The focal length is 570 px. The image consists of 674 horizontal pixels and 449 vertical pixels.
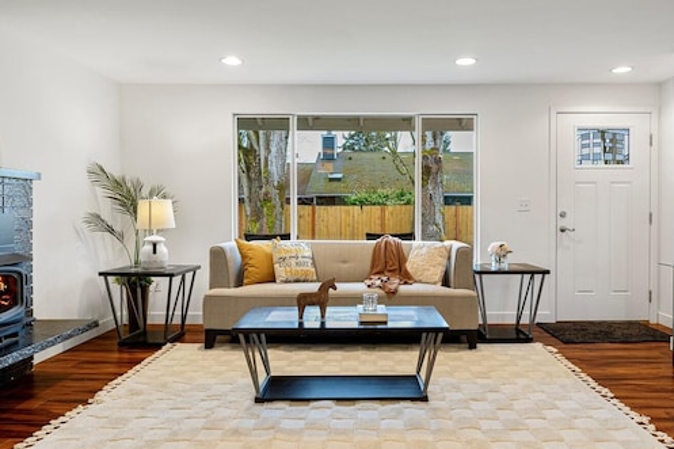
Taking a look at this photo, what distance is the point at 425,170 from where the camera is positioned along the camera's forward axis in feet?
18.1

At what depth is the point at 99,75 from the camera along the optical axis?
5164mm

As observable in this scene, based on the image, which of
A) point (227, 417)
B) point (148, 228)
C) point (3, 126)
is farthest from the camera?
point (148, 228)

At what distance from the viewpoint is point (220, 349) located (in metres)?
4.38

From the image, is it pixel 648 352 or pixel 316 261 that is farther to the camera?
pixel 316 261

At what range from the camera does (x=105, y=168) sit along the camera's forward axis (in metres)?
5.24

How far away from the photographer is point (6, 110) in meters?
3.83

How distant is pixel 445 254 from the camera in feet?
15.6

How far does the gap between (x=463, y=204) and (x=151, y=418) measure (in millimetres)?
3589

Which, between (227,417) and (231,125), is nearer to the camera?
(227,417)

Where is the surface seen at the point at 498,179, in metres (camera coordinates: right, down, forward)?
(1.55, -0.43, 5.35)

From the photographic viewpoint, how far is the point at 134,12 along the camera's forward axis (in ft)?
11.5

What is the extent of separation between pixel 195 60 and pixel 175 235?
177 centimetres

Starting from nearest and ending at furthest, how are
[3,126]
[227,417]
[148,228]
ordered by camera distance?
[227,417], [3,126], [148,228]

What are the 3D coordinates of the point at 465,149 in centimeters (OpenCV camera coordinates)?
(126, -73, 548)

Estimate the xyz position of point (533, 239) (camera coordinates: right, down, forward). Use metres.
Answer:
(1.89, 0.14, 5.33)

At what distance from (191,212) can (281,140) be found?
43.7 inches

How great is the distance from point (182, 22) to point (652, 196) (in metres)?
4.44

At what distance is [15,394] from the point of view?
341cm

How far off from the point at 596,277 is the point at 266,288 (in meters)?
3.15

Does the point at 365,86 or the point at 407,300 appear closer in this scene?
the point at 407,300

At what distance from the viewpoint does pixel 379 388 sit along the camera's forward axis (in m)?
3.19

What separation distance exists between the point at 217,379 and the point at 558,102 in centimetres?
398
